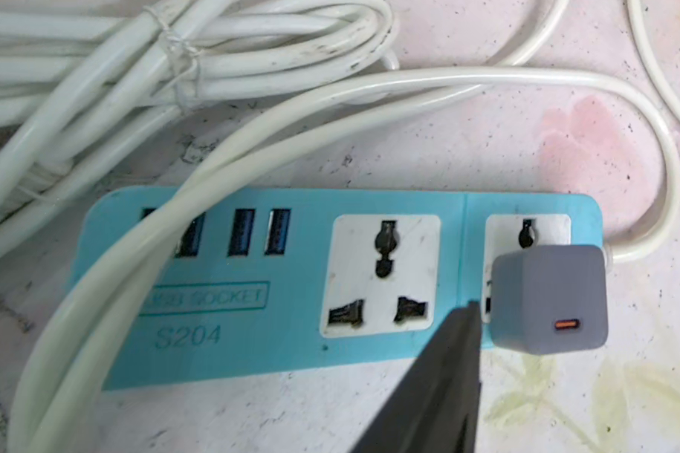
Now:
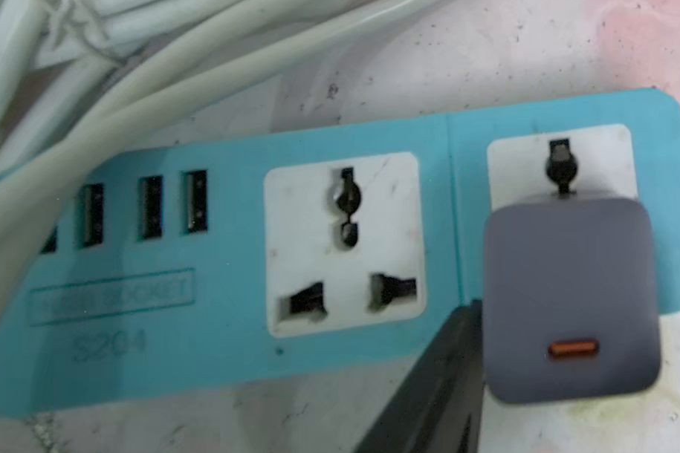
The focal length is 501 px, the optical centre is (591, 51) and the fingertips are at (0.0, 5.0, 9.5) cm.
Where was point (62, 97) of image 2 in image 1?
[136, 133]
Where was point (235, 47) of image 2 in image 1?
[307, 121]
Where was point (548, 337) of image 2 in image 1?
[555, 316]
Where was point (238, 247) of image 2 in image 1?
[306, 269]
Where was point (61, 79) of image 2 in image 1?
[139, 118]
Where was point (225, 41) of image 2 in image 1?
[304, 116]
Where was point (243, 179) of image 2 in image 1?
[318, 219]
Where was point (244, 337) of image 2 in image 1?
[299, 336]
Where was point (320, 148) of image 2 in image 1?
[375, 204]
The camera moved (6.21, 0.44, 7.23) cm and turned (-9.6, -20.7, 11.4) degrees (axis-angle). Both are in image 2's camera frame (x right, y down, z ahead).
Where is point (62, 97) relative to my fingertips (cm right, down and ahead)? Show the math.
Match in image 1: (136, 133)
Lens distortion: small
Without the rotation = (136, 133) rotated by (9.6, 20.7, -11.4) degrees = (409, 94)
Disparity in x = 409 − 62 = 347 px
Pixels from centre = 409 − 591 = -182 px
Depth = (focal length × move right − pixels from centre × move ahead) / disparity = (501 × 6.21 − (-182) × 7.23) / 347 = (3111.21 − (-1315.86)) / 347 = 4427.07 / 347 = 12.8 cm
Right of the camera = (x − centre x) × depth / focal length = (62 − 591) × 12.8 / 501 = -13.5 cm
Down from the camera = (y − centre y) × depth / focal length = (97 − 51) × 12.8 / 501 = 1.2 cm
From the fingertips = (right, down, depth) − fingertips = (-13.5, 1.2, 12.8) − (0.0, 5.0, 9.5) = (-13.5, -3.8, 3.3) cm
Between the fingers? no
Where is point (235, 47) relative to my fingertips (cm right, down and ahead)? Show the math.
Match in image 1: (307, 121)
Lens distortion: small
Without the rotation = (307, 121) rotated by (9.6, 20.7, -11.4) degrees = (523, 64)
Disparity in x = 523 − 235 = 288 px
Pixels from centre = 523 − 591 = -68 px
Depth = (focal length × move right − pixels from centre × move ahead) / disparity = (501 × 6.21 − (-68) × 7.23) / 288 = (3111.21 − (-491.64)) / 288 = 3602.85 / 288 = 12.5 cm
Right of the camera = (x − centre x) × depth / focal length = (235 − 591) × 12.5 / 501 = -8.9 cm
Down from the camera = (y − centre y) × depth / focal length = (47 − 51) × 12.5 / 501 = -0.1 cm
From the fingertips = (right, down, depth) − fingertips = (-8.9, -0.1, 12.5) − (0.0, 5.0, 9.5) = (-8.9, -5.1, 3.0) cm
Between the fingers? no
